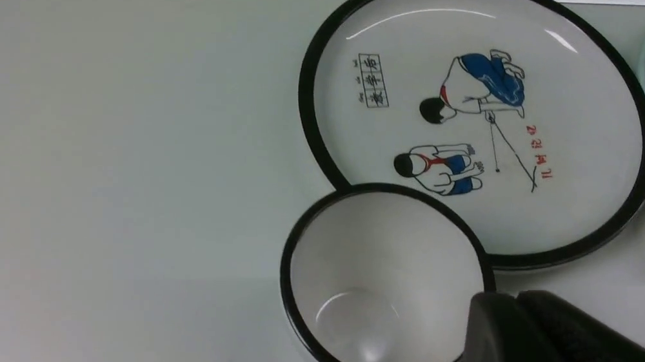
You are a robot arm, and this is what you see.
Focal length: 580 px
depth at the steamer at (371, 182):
Steamer not visible.
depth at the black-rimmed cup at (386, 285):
269 mm.
